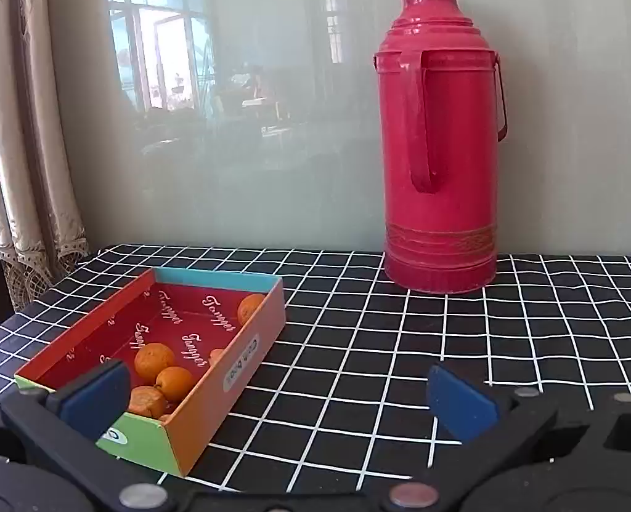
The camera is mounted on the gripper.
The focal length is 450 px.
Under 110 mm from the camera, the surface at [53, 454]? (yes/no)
Yes
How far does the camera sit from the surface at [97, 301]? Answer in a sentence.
It's 566 mm away.
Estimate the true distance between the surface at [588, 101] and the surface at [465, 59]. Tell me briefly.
Straight line: 239 mm.
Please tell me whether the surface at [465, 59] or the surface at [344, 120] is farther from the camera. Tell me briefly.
The surface at [344, 120], I'd say.
